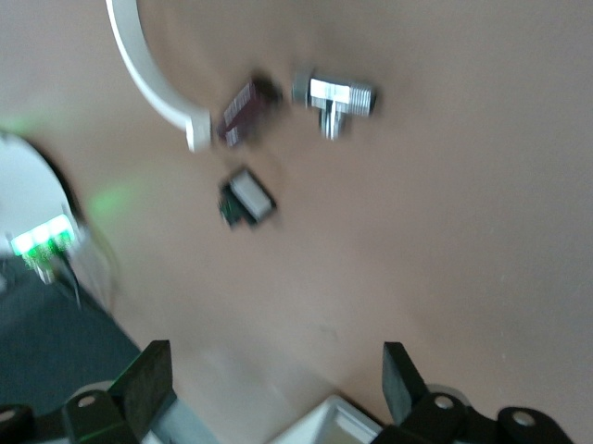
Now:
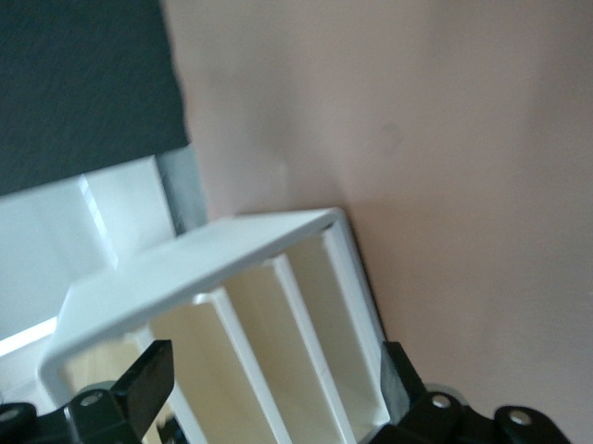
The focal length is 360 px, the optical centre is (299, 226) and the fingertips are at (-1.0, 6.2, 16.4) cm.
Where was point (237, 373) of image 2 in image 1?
out of view
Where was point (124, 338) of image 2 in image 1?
out of view
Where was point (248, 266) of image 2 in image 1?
out of view
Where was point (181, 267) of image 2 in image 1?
out of view
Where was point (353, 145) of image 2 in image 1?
[311, 348]
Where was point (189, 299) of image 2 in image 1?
out of view
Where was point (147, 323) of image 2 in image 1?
out of view
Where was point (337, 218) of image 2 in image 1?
[336, 403]
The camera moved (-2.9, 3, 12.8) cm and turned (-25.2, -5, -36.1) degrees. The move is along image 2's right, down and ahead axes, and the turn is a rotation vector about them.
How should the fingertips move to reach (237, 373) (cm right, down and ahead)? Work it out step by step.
In image 1: out of view, so can't triangulate
Depth ≈ 37.3 cm
Right of the camera ≈ -6.5 cm
Down from the camera ≈ 15.4 cm
Offset = (right, down, depth) - fingertips = (-6.5, 15.4, 37.3) - (-1.0, 6.2, 16.4) = (-5.5, 9.2, 20.9) cm
If I closed now, would that point be between the fingertips? no
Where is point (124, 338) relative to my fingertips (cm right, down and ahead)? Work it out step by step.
In image 1: out of view, so can't triangulate
Depth ≈ 27.6 cm
Right of the camera = (x - centre x) × depth / focal length = (124 - 299) × 27.6 / 360 = -13.4 cm
Down from the camera = (y - centre y) × depth / focal length = (338 - 226) × 27.6 / 360 = 8.6 cm
Offset = (right, down, depth) - fingertips = (-13.4, 8.6, 27.6) - (-1.0, 6.2, 16.4) = (-12.4, 2.4, 11.2) cm
If I closed now, would that point be between the fingertips? no
